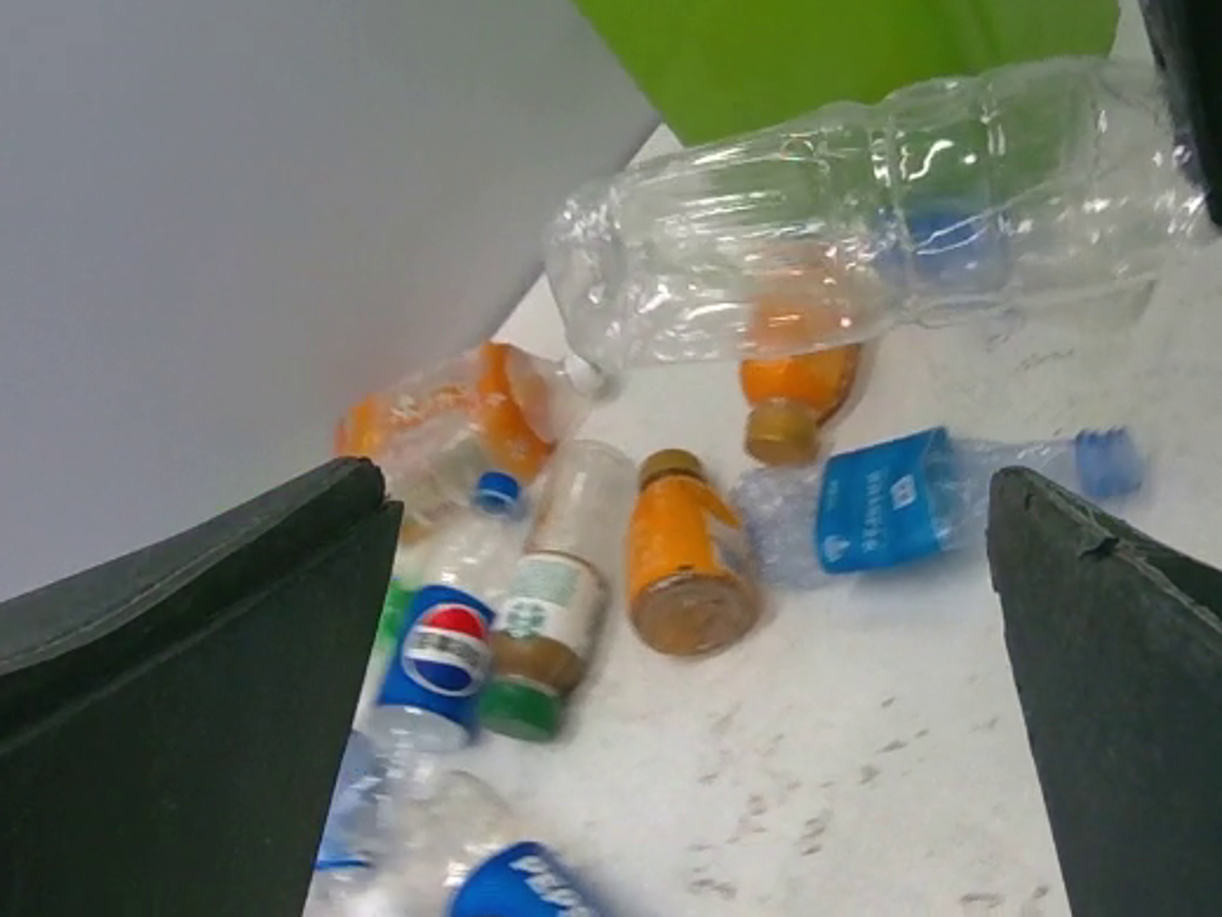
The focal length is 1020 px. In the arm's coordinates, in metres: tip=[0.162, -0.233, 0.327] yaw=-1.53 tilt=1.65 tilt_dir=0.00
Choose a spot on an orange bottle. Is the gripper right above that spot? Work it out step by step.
Orange bottle: at (692, 588)
Spot straight below the gripper: below the picture
Offset right in the picture ≈ -0.158 m
Offset up in the picture ≈ 0.183 m
Picture right, in the arm's axes = (cos(yaw), sin(yaw)) = (cos(-1.53), sin(-1.53)) = (0.041, -0.999)
Picture up, in the arm's axes = (-sin(yaw), cos(yaw)) = (0.999, 0.041)
Move = offset right × picture right + offset up × picture up = -0.158 × (0.041, -0.999) + 0.183 × (0.999, 0.041) = (0.176, 0.165) m
Target = tip + move = (0.162, -0.233) + (0.176, 0.165) = (0.338, -0.068) m
Length of the move = √(0.176² + 0.165²) = 0.241 m
Lined up (within 0.02 m)? 0.241 ≥ 0.02, so no
